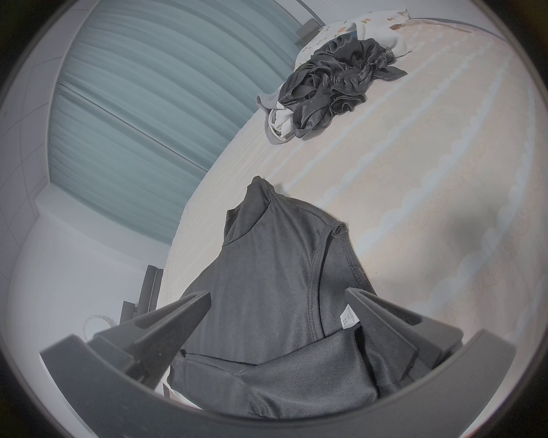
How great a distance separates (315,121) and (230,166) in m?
0.512

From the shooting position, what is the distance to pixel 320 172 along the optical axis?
20.9 centimetres

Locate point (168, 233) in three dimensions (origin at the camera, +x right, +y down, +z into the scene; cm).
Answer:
(-167.4, 23.3, 204.9)

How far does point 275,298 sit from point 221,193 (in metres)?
0.473

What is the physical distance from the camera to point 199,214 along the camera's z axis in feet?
2.300

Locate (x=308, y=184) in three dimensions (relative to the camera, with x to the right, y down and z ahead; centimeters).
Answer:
(5.3, -5.3, 21.7)

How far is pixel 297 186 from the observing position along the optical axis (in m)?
0.232

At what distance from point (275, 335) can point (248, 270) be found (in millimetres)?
106

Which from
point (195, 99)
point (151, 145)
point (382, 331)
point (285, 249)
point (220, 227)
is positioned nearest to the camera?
point (382, 331)

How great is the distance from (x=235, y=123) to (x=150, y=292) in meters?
2.398

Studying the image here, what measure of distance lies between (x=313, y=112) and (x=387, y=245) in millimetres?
251

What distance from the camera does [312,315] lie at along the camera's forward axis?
0.128m

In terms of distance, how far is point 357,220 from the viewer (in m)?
0.141

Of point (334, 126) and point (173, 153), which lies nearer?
point (334, 126)

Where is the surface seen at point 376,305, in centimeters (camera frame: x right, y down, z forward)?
(5.3, 4.5, 6.1)

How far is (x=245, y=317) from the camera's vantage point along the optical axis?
0.615 ft

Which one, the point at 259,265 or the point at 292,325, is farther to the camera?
the point at 259,265

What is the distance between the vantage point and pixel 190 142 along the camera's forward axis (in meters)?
1.295

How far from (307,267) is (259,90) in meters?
1.556

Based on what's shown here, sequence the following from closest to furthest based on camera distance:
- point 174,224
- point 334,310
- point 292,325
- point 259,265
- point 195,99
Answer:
point 334,310, point 292,325, point 259,265, point 195,99, point 174,224

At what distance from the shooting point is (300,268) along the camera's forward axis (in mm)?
163

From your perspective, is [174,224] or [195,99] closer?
[195,99]

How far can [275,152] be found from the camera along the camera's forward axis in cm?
34.8
